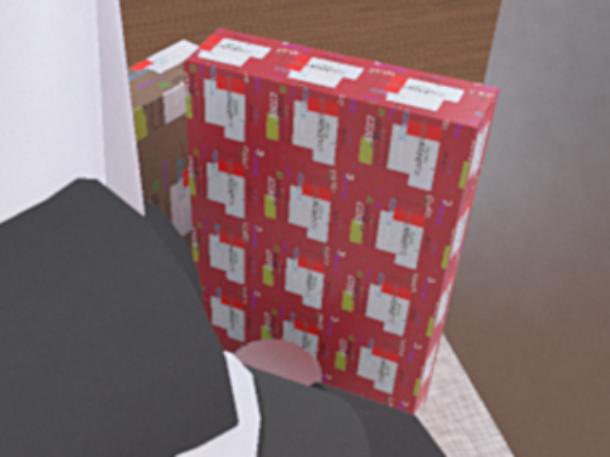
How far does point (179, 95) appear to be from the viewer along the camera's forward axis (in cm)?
78.6

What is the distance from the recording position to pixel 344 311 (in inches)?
26.93

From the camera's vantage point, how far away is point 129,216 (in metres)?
0.228

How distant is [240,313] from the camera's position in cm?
73.4

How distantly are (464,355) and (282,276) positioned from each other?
2.813 feet

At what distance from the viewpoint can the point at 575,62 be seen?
1.086 meters

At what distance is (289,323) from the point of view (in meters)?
0.717

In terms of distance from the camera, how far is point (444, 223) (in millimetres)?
600

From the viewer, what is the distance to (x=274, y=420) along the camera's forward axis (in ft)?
0.818

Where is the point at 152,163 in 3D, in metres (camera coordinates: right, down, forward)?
(-0.140, -0.059, 0.793)

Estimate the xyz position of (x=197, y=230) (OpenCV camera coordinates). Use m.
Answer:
(-0.086, 0.001, 0.697)

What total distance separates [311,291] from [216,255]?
8.5 cm
